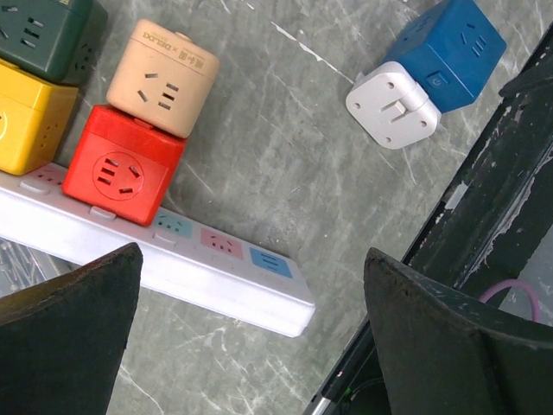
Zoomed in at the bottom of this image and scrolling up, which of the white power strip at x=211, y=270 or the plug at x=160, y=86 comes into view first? the white power strip
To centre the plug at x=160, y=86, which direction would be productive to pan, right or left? left
